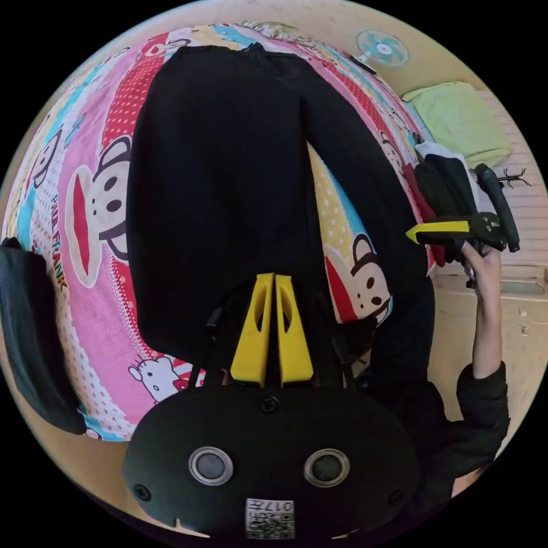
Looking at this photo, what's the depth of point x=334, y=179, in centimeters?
About 23.0 centimeters.
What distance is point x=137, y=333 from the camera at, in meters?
About 0.141 meters.
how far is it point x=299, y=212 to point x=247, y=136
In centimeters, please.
12.6 centimeters or so.
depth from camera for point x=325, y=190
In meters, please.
Looks like 0.223 meters.
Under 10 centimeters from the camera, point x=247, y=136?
No.
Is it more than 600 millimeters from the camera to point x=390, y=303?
No.
